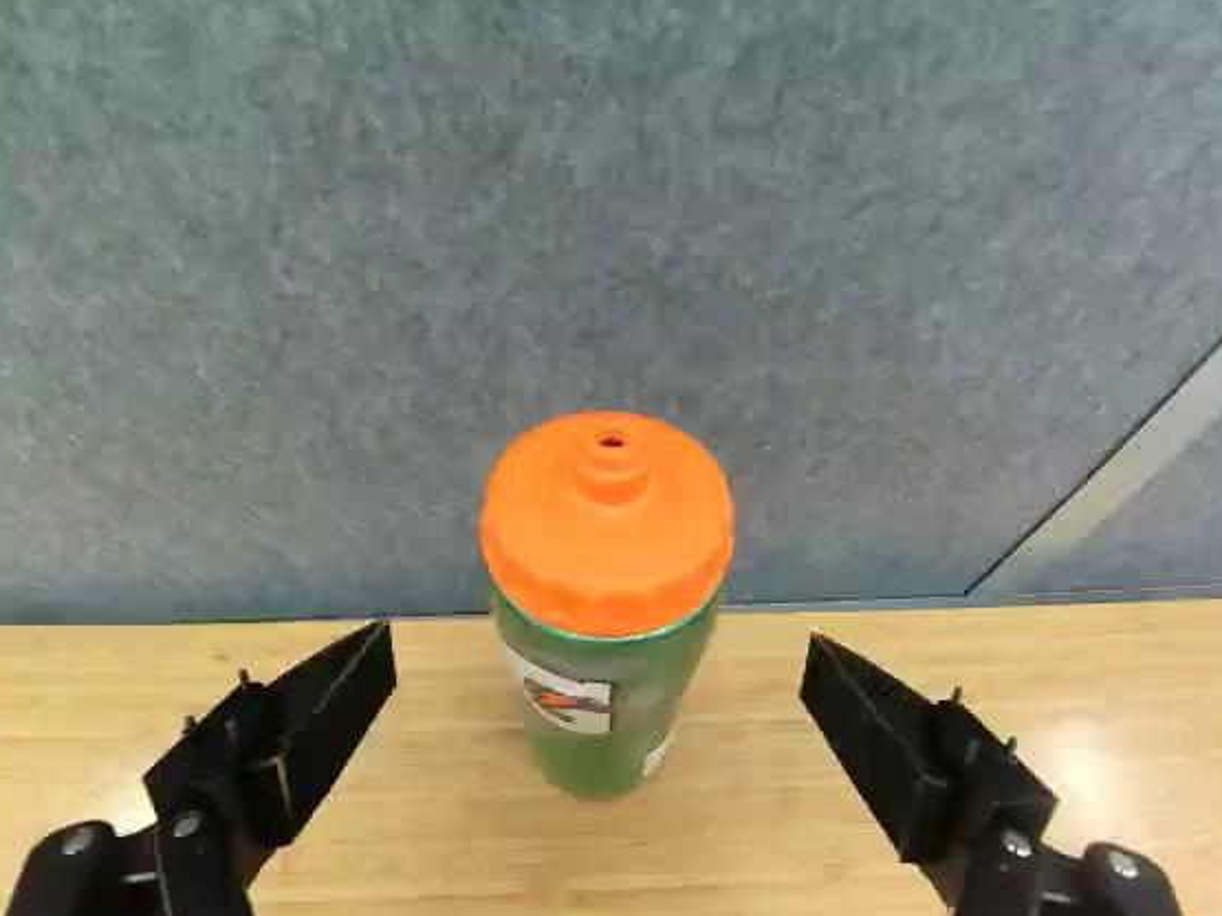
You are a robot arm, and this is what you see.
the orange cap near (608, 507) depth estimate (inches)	5
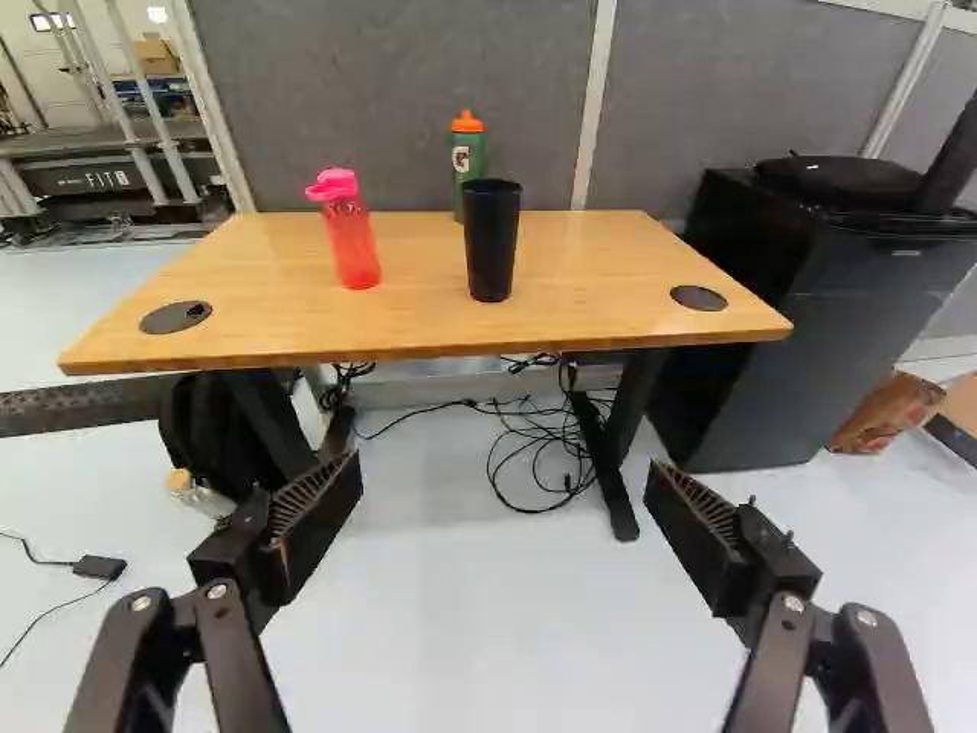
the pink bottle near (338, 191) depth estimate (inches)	20
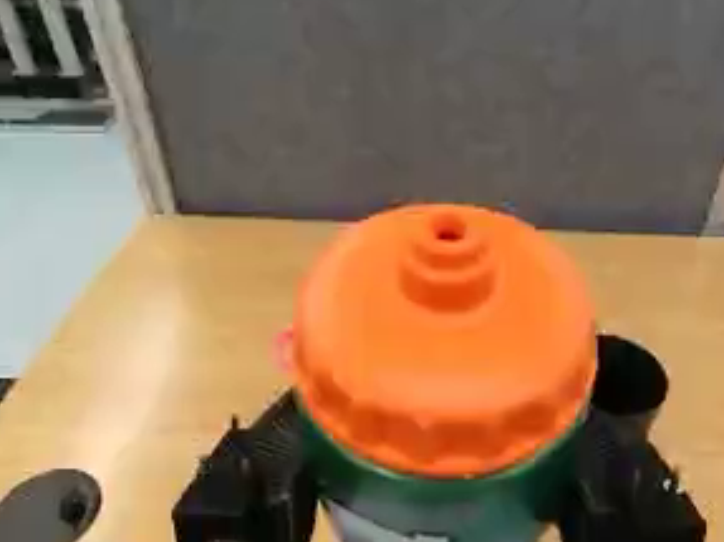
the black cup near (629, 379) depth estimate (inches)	20
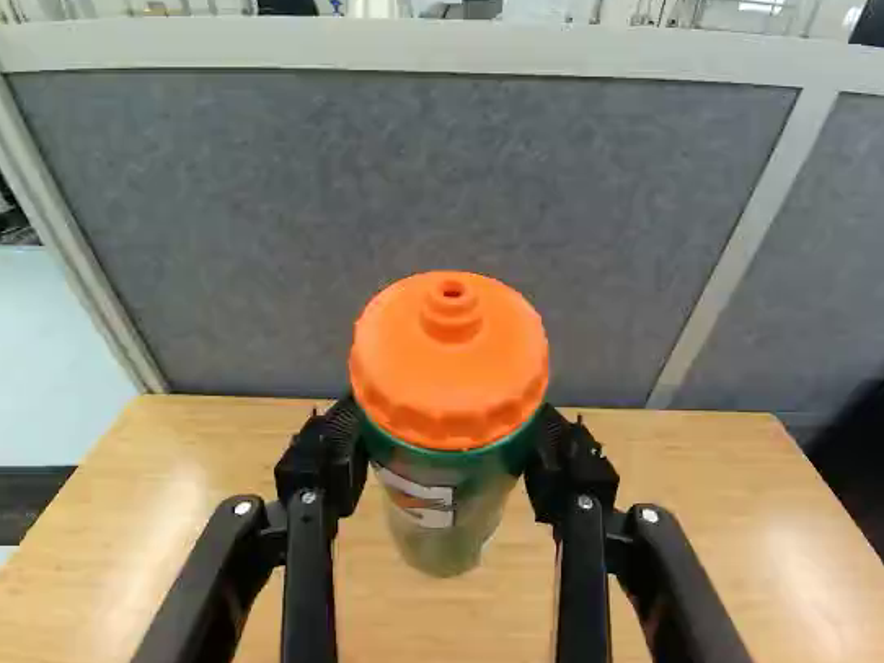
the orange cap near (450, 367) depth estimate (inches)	5
